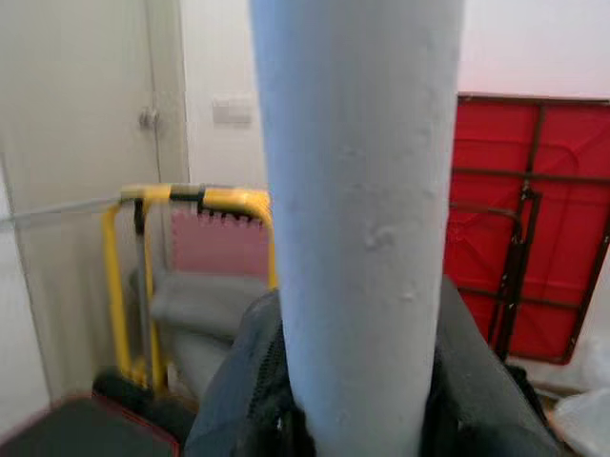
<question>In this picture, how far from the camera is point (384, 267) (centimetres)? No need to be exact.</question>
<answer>roughly 6 centimetres</answer>
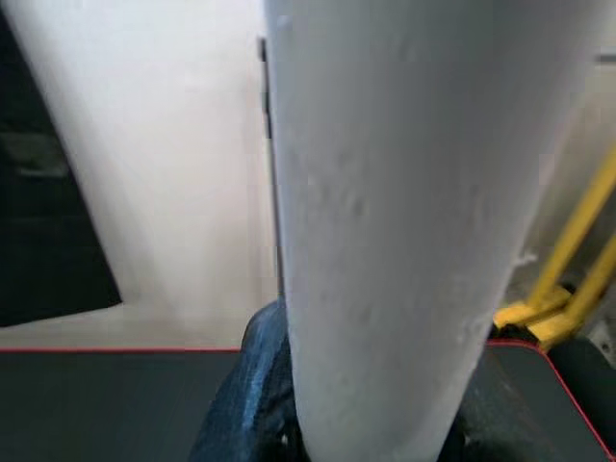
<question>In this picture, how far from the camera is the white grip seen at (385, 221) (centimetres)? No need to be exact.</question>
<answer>roughly 5 centimetres</answer>
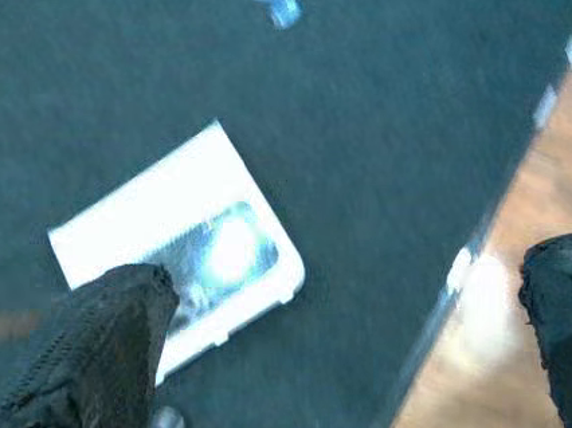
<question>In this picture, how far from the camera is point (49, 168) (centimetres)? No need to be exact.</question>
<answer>roughly 72 centimetres</answer>
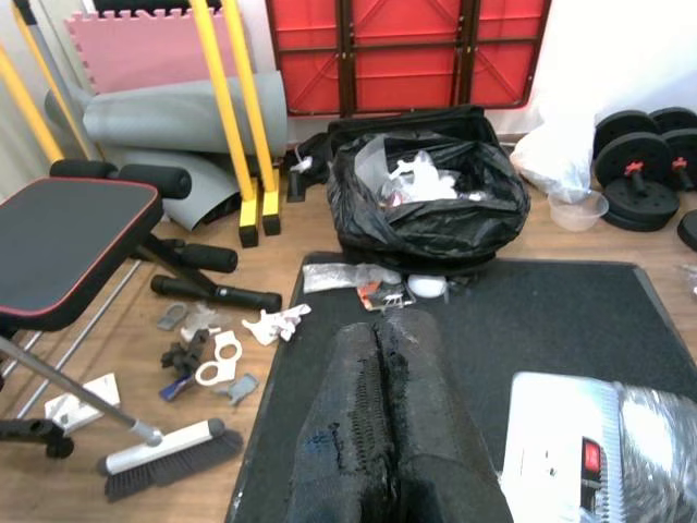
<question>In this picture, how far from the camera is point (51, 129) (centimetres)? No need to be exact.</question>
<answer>roughly 128 centimetres</answer>
